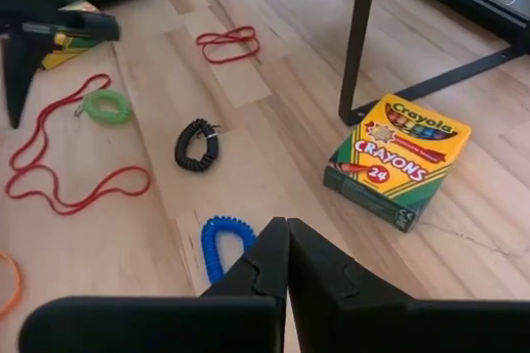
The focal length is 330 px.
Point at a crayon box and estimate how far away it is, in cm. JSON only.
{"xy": [391, 162], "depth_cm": 24.0}
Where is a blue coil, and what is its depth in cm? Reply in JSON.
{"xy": [232, 224], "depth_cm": 24.6}
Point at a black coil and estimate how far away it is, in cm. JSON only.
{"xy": [188, 163], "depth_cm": 28.5}
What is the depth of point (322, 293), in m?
0.067
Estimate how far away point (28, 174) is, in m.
0.303
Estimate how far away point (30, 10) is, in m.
0.244
